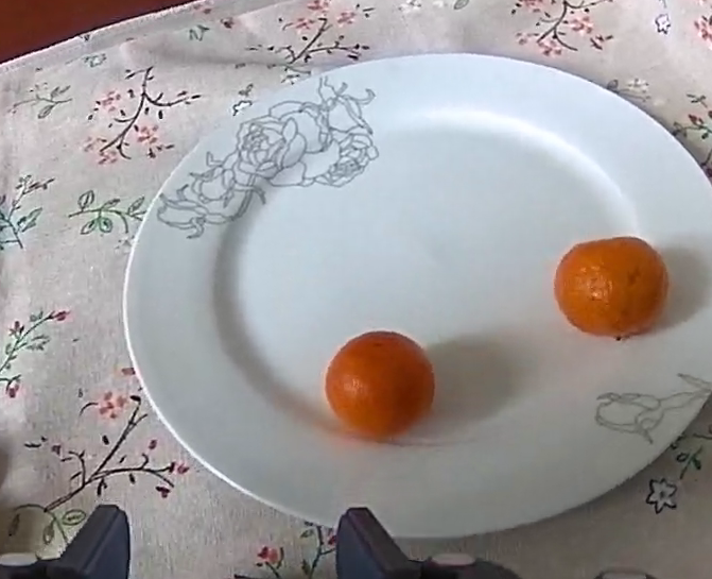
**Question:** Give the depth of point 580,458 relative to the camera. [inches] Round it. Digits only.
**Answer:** 8

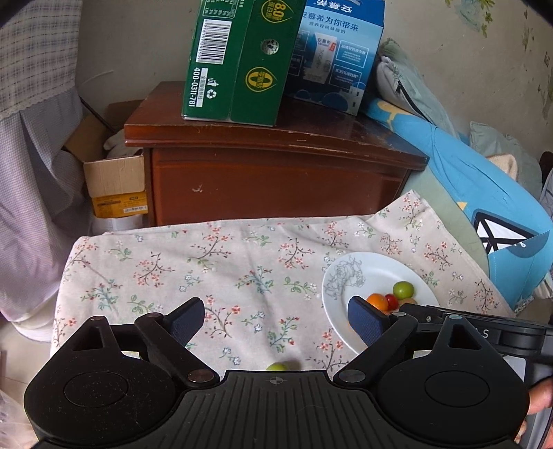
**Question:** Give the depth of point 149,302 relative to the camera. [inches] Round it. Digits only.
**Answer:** 11

